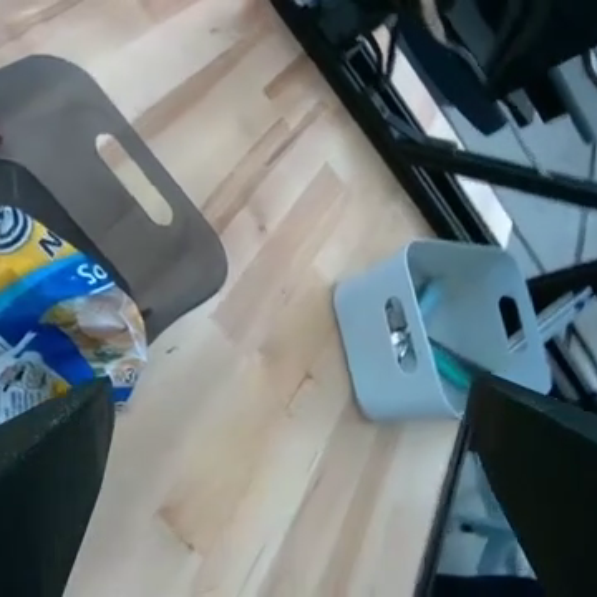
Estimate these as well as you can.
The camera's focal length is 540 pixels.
Would you say the yellow-and-blue snack bag at (24, 324) is farther from the viewer than the slotted handle at (130, 198), or closer to the viewer?
closer

If the slotted handle at (130, 198) stays put, which way does the yellow-and-blue snack bag at (24, 324) go to reach it, right or left?
right

In image coordinates, must the yellow-and-blue snack bag at (24, 324) move up or down to reach the slotted handle at (130, 198)?
up

